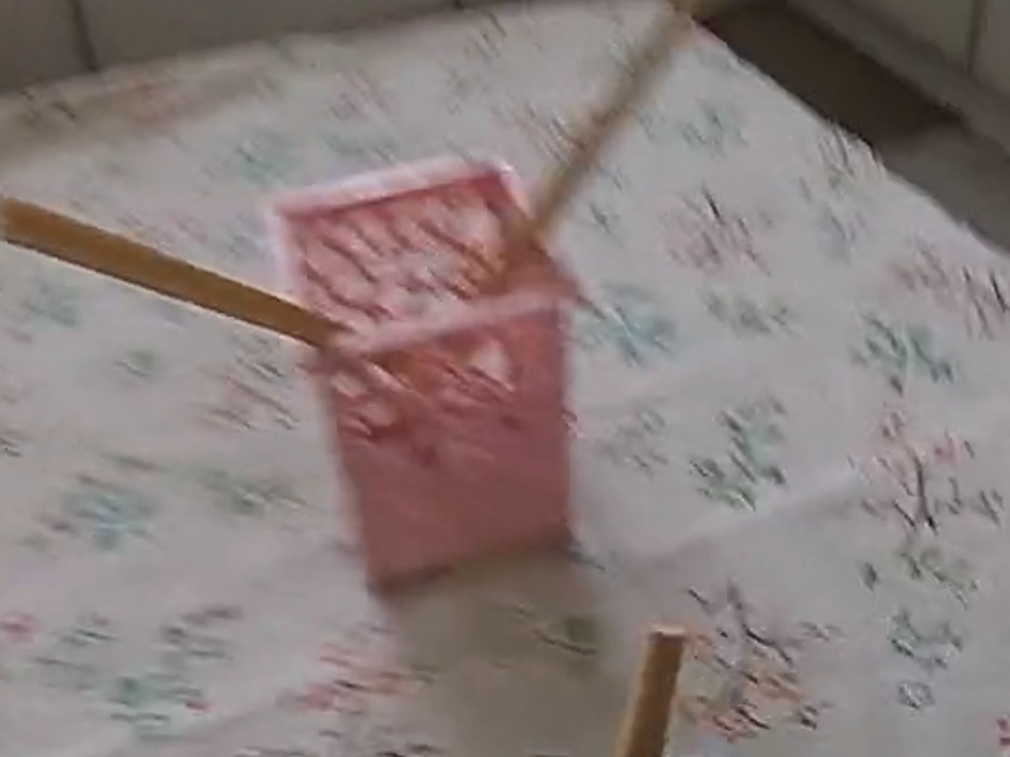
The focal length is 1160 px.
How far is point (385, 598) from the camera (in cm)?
35.4
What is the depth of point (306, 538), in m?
0.371
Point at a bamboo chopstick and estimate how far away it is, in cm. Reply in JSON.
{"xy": [235, 304], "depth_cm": 25.0}
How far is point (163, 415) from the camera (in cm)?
40.8
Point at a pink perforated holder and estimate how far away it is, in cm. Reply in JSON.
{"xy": [443, 388], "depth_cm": 30.6}
